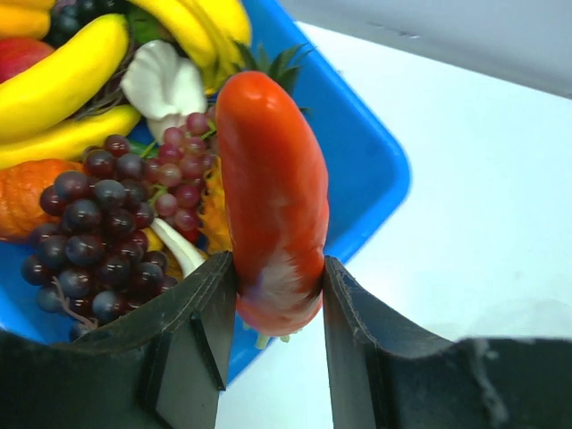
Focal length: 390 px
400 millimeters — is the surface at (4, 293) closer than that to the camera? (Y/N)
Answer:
Y
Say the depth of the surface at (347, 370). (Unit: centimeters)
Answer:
8.1 centimeters
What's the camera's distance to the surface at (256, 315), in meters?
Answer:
0.147 meters
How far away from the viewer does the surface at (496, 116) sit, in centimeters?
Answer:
63.2 centimeters
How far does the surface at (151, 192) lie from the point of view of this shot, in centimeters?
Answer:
30.4 centimeters
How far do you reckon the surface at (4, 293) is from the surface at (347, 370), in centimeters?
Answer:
19.9 centimeters
